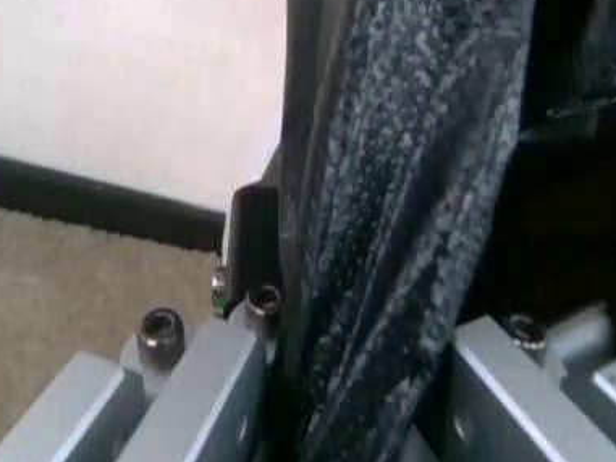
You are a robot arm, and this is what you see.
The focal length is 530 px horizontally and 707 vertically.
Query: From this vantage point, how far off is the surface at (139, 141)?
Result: about 50.1 cm
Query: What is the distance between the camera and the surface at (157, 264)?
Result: about 58.2 cm
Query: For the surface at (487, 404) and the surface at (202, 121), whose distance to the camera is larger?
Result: the surface at (202, 121)
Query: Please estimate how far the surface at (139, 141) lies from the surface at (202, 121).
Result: about 6.4 cm
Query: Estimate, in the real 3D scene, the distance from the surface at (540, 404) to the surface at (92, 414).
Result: about 6.2 cm
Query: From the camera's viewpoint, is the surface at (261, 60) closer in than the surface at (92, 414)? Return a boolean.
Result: false
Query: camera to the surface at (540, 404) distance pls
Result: about 7.6 cm
